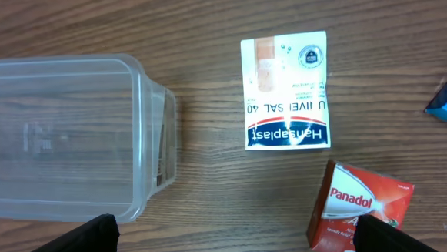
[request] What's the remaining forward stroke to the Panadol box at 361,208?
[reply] 11.0 cm
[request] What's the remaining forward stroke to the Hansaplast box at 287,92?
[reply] 15.6 cm
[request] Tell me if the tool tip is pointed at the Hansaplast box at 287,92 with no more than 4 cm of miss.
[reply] No
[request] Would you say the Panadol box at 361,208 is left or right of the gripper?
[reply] Right
